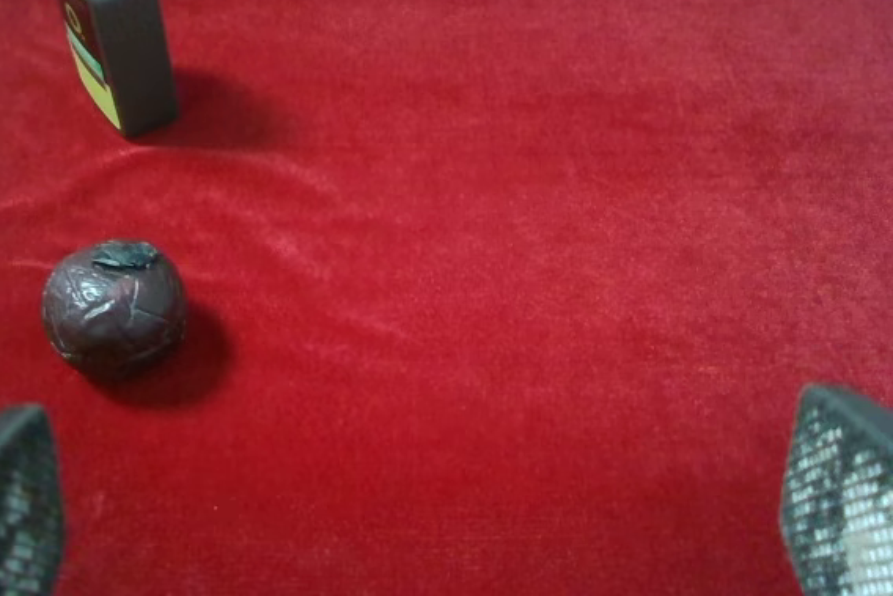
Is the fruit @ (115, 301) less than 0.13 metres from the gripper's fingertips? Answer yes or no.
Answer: no
